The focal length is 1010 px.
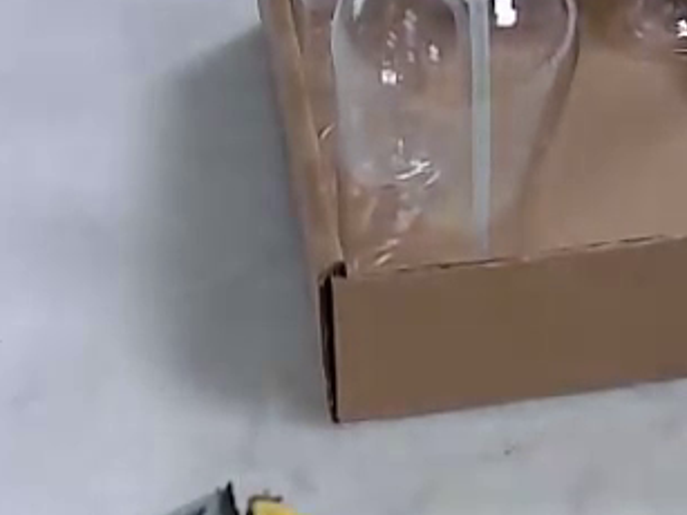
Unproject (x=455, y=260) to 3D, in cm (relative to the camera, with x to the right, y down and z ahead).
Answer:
(2.1, 0.1, 19.0)

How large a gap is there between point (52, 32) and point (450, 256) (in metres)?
0.17

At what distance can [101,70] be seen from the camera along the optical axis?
296 millimetres

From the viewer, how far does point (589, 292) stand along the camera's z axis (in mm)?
196

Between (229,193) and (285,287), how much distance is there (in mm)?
35

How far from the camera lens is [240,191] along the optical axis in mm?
263

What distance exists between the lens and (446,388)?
212mm

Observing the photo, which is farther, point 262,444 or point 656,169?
point 656,169

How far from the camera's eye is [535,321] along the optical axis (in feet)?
0.66

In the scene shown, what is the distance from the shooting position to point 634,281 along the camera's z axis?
0.642 ft

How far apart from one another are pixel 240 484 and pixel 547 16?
10.9 cm

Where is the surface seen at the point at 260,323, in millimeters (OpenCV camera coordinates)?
(-19, 15, 234)

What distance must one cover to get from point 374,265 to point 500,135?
33 mm

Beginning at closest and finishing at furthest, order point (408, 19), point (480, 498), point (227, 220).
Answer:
point (408, 19), point (480, 498), point (227, 220)

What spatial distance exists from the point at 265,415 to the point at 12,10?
17.1 cm

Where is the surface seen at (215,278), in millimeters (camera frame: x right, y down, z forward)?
(-31, 5, 243)

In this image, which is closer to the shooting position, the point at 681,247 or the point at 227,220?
the point at 681,247

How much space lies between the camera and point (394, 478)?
0.21m

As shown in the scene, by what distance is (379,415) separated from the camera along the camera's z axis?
21.5 cm

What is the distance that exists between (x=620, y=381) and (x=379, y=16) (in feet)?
0.33

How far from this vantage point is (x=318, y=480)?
0.21 metres

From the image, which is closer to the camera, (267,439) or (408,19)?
(408,19)

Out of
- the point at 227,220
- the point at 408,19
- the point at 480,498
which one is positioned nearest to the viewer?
the point at 408,19
